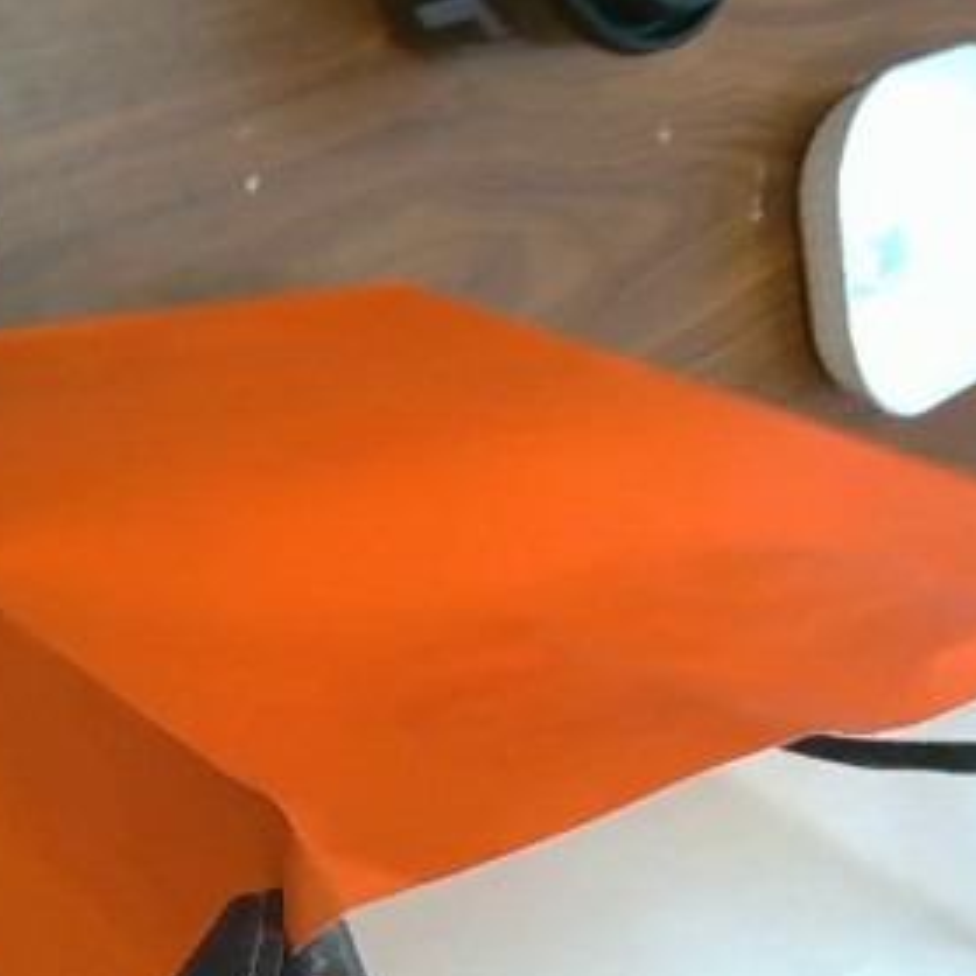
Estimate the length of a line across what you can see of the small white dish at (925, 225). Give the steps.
Real size ≈ 14.4 cm
Edge pixels: (910, 60), (926, 409)
Apparent size = sqrt((926 - 910)^2 + (409 - 60)^2) = 349 px
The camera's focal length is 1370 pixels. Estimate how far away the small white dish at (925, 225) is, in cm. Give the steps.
Depth = focal length * real size / apparent size = 1370 * 14.4 / 349 = 56.5 cm
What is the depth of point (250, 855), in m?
0.144
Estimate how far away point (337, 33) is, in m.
0.433
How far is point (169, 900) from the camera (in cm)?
16.2
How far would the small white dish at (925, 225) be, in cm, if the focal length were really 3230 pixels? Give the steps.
Depth = focal length * real size / apparent size = 3230 * 14.4 / 349 = 133.3 cm
